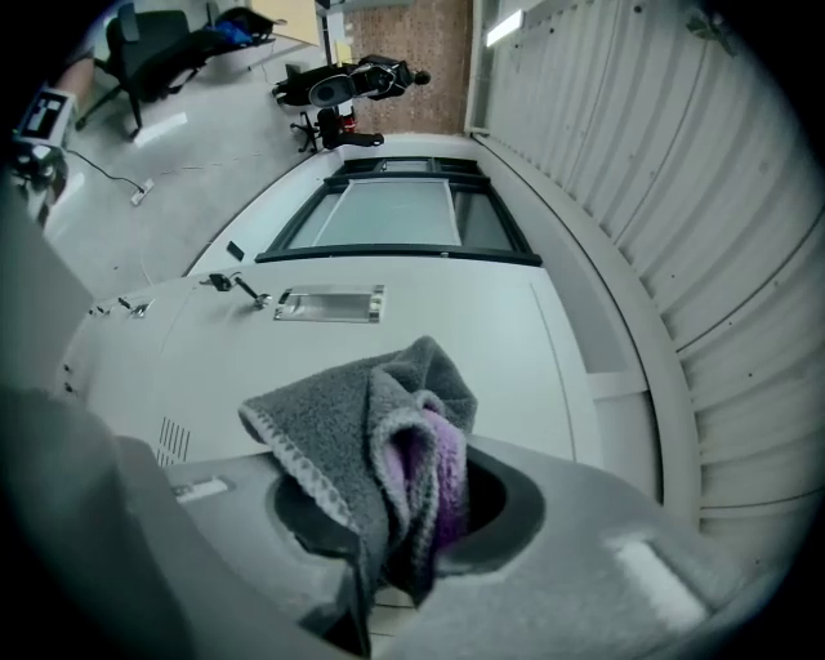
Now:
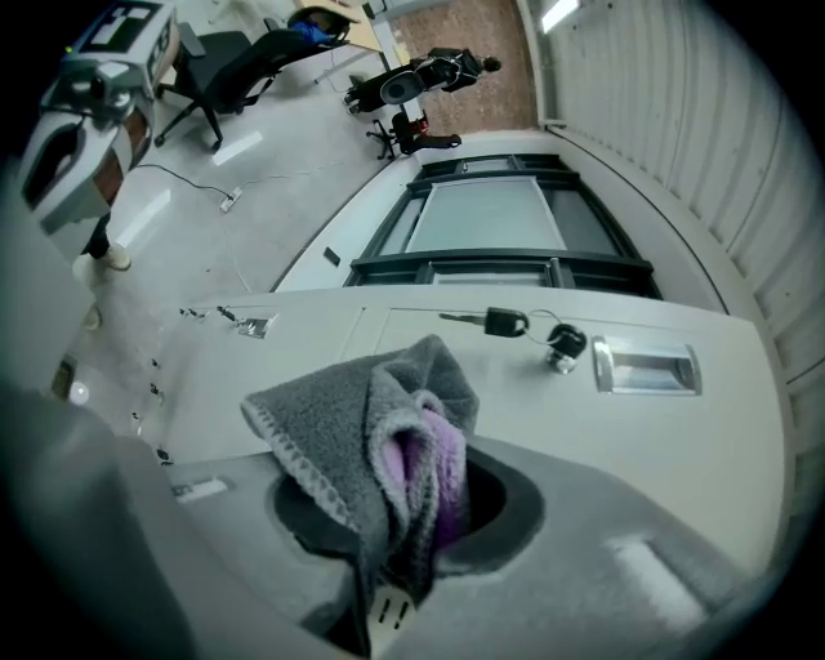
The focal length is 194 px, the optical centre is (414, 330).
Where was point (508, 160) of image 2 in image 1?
[427, 162]
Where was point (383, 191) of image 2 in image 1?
[298, 185]
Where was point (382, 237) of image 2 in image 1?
[291, 231]
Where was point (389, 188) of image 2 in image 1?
[305, 182]
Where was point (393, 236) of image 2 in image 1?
[304, 230]
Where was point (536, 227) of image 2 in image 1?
[440, 225]
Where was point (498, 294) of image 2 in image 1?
[255, 269]
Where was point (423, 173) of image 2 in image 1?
[344, 168]
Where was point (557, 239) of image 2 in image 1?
[455, 236]
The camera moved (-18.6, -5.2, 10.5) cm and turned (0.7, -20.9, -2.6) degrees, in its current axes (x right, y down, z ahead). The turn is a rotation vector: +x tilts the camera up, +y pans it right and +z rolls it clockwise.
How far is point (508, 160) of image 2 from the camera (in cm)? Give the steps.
Match in image 1: (427, 162)
Lens distortion: too large to triangulate
Depth by eye: about 223.3 cm
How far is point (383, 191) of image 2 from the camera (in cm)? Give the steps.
Match in image 1: (298, 185)
Lens distortion: too large to triangulate
Depth by eye: about 193.1 cm
